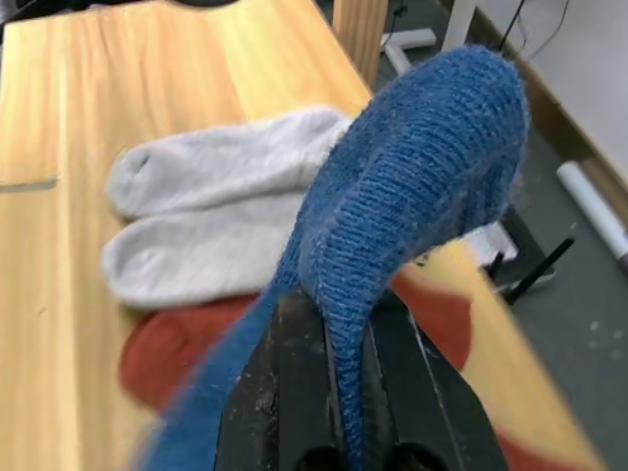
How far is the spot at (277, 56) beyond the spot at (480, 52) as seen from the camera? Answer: About 35.5 cm.
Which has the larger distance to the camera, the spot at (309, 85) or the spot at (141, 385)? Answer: The spot at (309, 85).
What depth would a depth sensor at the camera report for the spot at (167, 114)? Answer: About 38.3 cm.
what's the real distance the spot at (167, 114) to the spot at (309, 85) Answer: About 11.9 cm.
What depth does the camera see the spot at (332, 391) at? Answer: About 6.4 cm.
